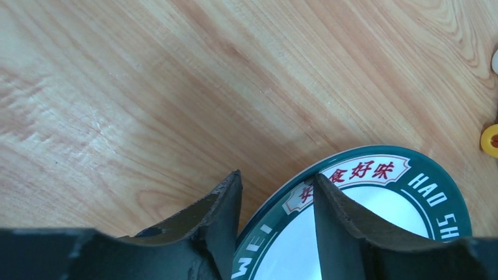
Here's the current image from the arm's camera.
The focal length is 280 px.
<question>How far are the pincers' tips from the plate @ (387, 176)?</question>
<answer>7.4 cm away.</answer>
